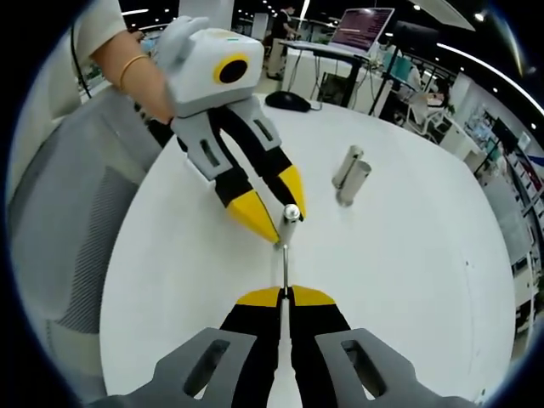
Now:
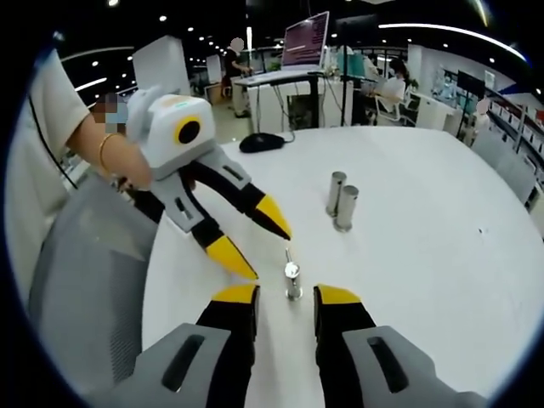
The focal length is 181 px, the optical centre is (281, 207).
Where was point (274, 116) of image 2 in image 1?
[307, 84]
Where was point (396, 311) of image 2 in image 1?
[371, 301]
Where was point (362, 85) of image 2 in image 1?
[401, 89]
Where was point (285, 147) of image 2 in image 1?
[310, 113]
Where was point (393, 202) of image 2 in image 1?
[397, 198]
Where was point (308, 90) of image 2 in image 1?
[346, 73]
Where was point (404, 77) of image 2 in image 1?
[443, 98]
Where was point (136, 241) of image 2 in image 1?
[135, 162]
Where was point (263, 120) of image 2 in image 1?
[295, 85]
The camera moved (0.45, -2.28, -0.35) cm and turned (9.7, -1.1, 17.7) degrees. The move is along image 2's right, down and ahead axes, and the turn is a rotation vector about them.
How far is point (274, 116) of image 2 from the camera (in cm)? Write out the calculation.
Match in image 1: (307, 84)
Lens distortion: too large to triangulate
Depth by eye: about 182.4 cm
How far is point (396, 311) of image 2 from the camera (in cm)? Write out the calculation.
Match in image 1: (371, 301)
Lens distortion: too large to triangulate
Depth by eye: about 14.5 cm
